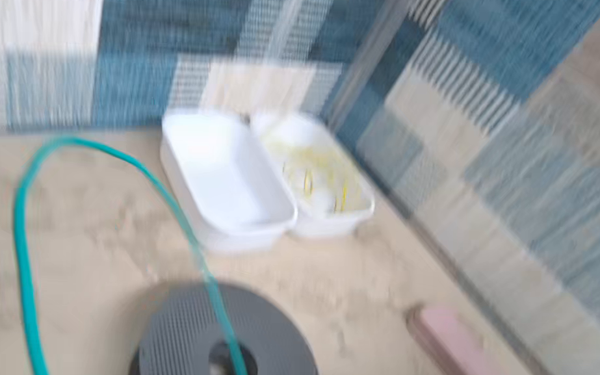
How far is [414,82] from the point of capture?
955mm

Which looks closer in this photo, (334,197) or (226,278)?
(226,278)

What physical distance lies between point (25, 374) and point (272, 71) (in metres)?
0.68

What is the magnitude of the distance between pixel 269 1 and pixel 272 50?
9.3 cm

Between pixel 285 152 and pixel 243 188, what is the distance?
0.15 metres

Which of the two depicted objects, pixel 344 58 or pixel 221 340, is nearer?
pixel 221 340

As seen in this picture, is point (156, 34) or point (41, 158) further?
point (156, 34)

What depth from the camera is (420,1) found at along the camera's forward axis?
934 mm

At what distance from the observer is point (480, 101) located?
865 millimetres

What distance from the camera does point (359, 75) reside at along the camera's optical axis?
1.03 meters

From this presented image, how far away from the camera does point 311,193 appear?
81.1 centimetres

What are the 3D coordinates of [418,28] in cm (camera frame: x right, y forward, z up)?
(20.9, 93.9, 27.2)

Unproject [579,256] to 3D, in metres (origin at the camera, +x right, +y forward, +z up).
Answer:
(0.413, 0.768, -0.106)

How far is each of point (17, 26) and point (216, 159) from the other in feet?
1.14

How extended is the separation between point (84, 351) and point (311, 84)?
0.72 metres

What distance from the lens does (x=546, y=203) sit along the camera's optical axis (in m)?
0.80

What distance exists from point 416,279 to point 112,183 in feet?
1.73

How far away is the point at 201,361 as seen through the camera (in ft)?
1.37

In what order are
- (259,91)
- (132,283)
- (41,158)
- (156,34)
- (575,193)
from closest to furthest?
(132,283) → (41,158) → (156,34) → (575,193) → (259,91)

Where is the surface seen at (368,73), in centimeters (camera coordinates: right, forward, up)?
(13.2, 102.3, 22.0)

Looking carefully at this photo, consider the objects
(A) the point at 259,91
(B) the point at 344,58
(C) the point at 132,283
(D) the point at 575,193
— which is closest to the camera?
(C) the point at 132,283

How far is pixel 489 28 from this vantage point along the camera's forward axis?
849 mm

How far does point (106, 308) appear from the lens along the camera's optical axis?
474 mm
